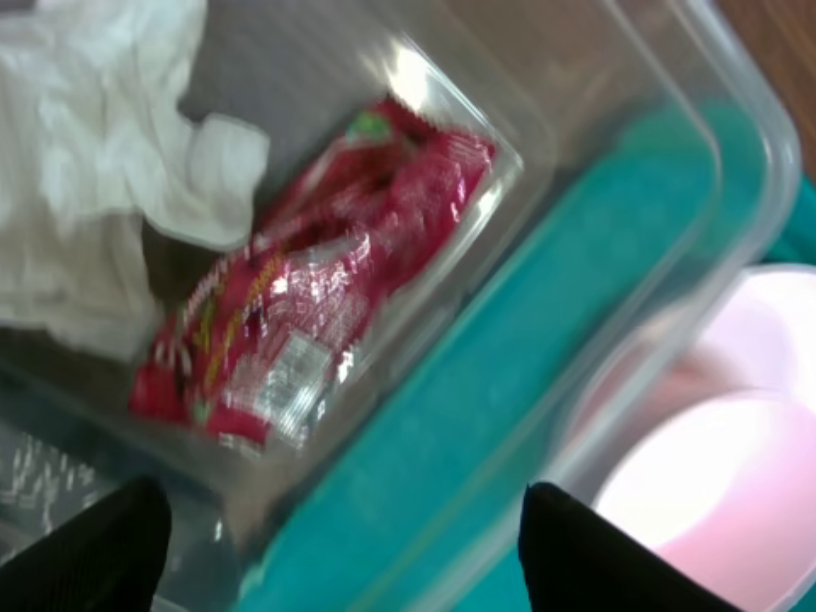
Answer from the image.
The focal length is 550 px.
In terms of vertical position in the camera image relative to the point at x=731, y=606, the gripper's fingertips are further up.
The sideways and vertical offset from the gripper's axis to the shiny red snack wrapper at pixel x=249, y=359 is 34 mm to the left and 32 mm down.
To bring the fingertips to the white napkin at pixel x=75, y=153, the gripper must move 76 mm to the left, 43 mm up and 89 mm forward.
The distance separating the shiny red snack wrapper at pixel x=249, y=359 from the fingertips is 110 mm.
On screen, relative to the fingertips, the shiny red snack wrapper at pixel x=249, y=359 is higher.
